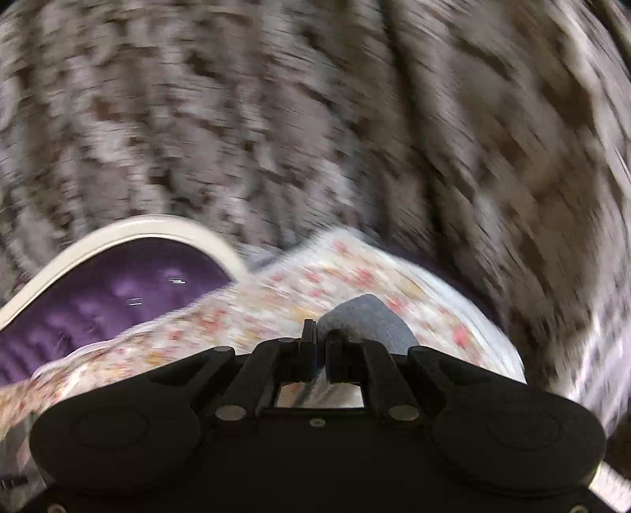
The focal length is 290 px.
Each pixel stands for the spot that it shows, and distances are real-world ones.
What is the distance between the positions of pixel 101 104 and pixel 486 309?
27.00 inches

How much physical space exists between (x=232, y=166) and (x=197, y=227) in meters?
0.13

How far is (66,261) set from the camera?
41.6 cm

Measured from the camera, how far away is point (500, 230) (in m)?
0.29

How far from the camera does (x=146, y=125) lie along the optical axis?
16.89 inches

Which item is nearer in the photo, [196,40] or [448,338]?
[448,338]

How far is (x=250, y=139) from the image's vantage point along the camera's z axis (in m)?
0.49

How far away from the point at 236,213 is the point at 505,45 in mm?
507

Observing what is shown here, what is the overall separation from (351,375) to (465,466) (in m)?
0.06

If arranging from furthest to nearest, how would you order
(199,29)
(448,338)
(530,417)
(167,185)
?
(167,185) → (199,29) → (448,338) → (530,417)

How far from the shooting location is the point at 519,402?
0.165 feet

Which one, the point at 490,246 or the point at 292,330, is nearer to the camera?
the point at 490,246

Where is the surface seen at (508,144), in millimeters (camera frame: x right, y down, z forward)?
(192, -117, 236)

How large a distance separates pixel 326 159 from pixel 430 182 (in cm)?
18.5

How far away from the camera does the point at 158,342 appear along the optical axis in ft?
1.36

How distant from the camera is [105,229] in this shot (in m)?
0.44

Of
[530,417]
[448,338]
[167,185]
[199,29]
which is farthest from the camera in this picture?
[167,185]

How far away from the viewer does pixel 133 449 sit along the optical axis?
1.51 inches

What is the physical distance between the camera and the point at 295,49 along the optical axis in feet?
1.23

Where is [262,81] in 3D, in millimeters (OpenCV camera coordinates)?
(-95, -301, 424)

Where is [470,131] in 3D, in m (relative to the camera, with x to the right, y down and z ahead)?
(0.170, -0.143, 0.275)

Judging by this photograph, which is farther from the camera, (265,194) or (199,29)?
(265,194)

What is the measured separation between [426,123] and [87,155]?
1.839 ft
